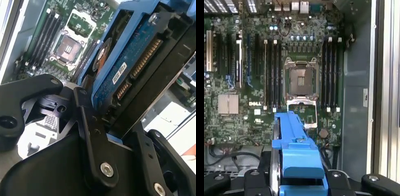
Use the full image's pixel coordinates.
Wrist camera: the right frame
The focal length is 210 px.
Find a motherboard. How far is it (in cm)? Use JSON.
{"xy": [261, 71], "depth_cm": 45.5}
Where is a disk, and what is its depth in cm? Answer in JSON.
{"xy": [275, 170], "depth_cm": 10.7}
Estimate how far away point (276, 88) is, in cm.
45.7
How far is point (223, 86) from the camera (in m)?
0.459
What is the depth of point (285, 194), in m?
0.091
